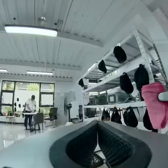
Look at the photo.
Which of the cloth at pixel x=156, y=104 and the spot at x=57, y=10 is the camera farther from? It's the spot at x=57, y=10.
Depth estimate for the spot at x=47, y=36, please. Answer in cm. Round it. 212 cm.
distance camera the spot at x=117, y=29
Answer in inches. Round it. Close to 71 in.
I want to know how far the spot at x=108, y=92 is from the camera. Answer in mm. About 1413 mm from the camera.
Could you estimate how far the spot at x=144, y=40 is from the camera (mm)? Its depth is about 950 mm.
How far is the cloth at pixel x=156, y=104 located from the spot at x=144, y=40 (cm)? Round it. ~124 cm
